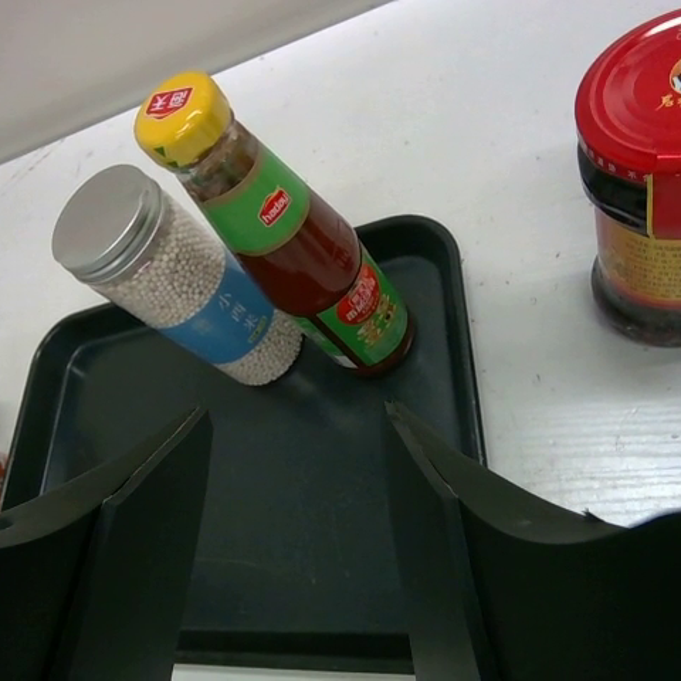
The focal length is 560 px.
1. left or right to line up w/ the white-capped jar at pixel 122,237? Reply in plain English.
The side of the gripper that the white-capped jar at pixel 122,237 is on is the left.
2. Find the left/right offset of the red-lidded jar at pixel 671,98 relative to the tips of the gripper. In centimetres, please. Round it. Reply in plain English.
The left-right offset of the red-lidded jar at pixel 671,98 with respect to the end effector is 11 cm to the right.
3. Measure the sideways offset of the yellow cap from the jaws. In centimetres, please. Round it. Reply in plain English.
Measured sideways from the fingers, the position of the yellow cap is 4 cm to the left.
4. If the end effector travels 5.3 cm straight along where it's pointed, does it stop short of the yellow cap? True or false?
True.
